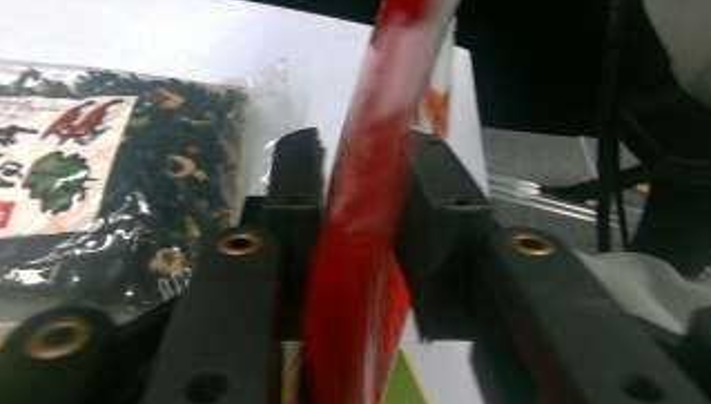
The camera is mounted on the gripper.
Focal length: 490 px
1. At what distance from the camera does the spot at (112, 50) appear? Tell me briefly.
I'd say 32.6 cm.
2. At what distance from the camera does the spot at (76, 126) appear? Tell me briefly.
I'd say 22.4 cm.
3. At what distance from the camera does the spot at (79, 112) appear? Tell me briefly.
I'd say 23.3 cm.
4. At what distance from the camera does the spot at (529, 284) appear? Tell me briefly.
I'd say 6.9 cm.
